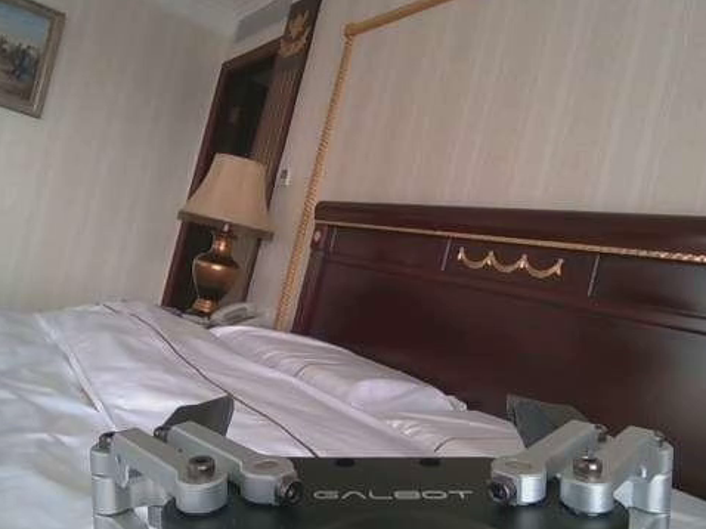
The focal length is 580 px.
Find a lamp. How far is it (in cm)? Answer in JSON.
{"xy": [228, 200], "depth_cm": 249.8}
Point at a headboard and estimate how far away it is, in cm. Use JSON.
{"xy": [678, 325], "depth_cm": 116.6}
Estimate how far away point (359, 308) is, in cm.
202.3
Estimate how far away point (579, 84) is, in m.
1.523
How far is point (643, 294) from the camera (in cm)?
123.4
